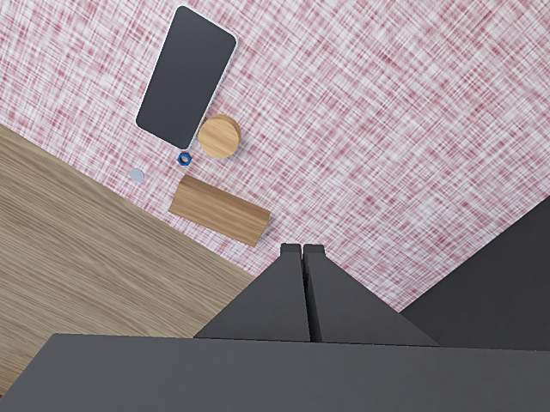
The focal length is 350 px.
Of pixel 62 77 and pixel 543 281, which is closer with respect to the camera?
pixel 62 77

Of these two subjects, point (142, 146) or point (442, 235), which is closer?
point (142, 146)

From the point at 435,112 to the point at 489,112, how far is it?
63 mm

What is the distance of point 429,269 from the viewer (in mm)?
539

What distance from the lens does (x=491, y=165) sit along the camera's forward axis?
1.498 feet

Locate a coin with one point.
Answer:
[137,175]

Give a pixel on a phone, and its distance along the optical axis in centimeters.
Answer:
[186,77], 41.8 centimeters

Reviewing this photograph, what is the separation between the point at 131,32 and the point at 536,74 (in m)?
0.465

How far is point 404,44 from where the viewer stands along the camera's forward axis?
0.396 meters

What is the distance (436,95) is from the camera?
1.378ft

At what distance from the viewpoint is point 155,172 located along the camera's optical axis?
0.487 meters

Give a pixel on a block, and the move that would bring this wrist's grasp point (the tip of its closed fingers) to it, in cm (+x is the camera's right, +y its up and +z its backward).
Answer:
(219, 210), offset (-8.5, 1.9, -32.0)

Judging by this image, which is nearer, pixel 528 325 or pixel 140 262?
pixel 528 325

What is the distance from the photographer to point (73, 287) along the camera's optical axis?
1.811 metres

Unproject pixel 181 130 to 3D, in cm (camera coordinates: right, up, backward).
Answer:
(-11.8, 9.6, -44.9)

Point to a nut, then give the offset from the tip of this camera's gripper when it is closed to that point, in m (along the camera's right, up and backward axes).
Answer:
(183,162), offset (-0.134, 0.083, -0.321)

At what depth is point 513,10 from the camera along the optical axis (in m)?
0.375

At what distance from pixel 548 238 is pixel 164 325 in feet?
5.890

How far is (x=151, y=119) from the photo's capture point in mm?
444

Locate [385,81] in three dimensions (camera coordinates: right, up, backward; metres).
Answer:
(0.130, 0.146, -0.416)

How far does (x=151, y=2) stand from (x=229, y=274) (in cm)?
144.0

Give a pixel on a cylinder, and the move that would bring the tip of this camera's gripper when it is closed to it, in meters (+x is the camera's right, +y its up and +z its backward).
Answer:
(219, 136), offset (-0.079, 0.111, -0.281)
